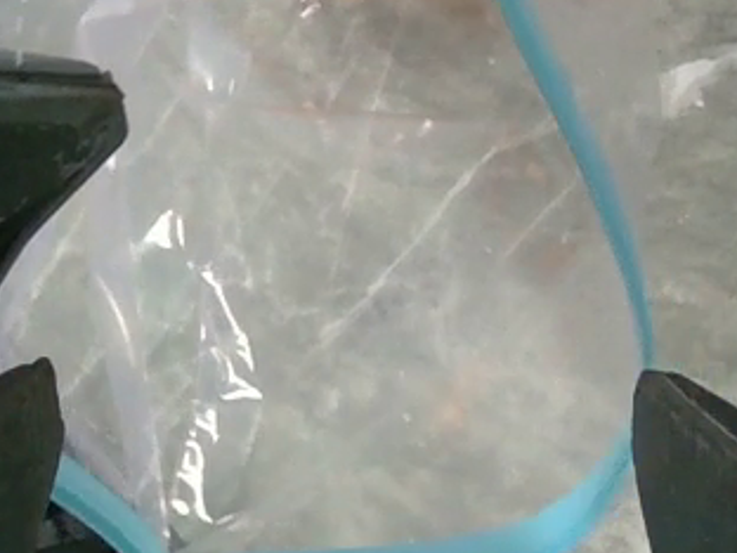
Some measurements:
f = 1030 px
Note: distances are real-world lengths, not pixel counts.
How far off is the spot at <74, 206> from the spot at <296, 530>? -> 20.1 cm
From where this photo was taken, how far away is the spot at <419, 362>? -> 36.1 cm
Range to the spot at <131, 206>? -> 46.8 cm
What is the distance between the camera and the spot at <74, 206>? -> 49.9 cm
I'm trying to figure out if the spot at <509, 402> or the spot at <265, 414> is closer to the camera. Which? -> The spot at <509, 402>
